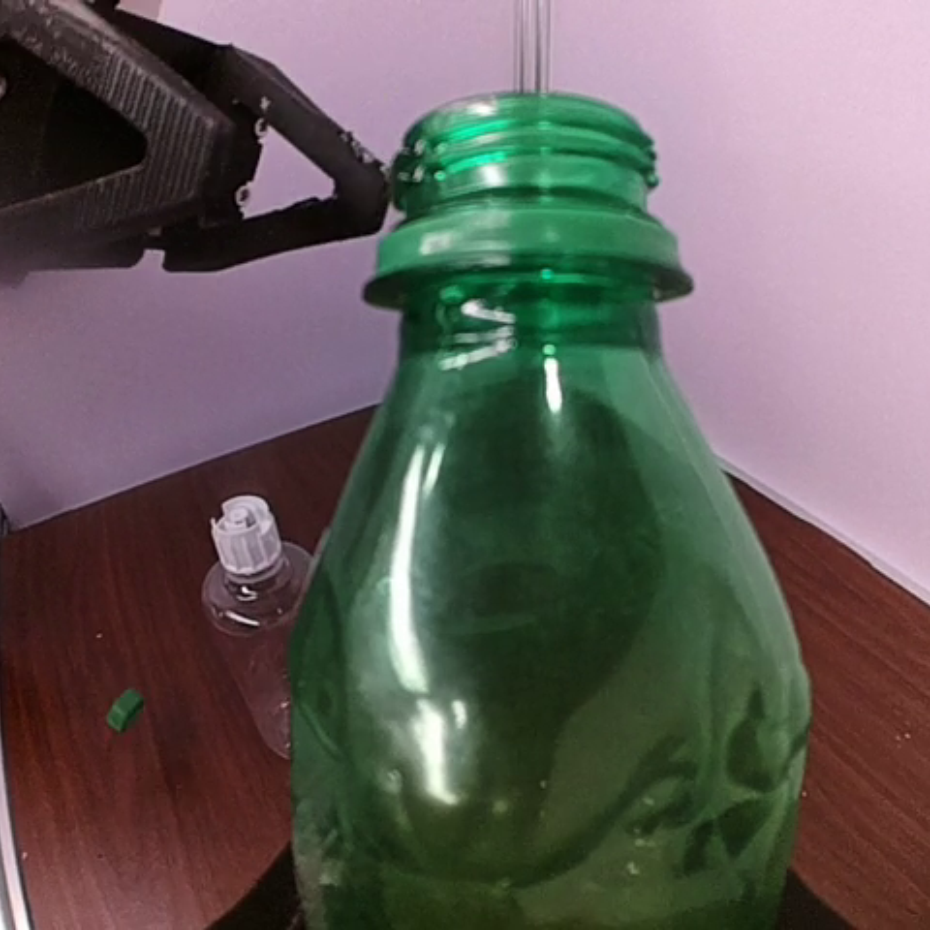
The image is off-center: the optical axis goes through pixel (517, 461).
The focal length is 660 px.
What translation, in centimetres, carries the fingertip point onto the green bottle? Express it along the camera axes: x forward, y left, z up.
[-4.5, -0.1, 3.8]
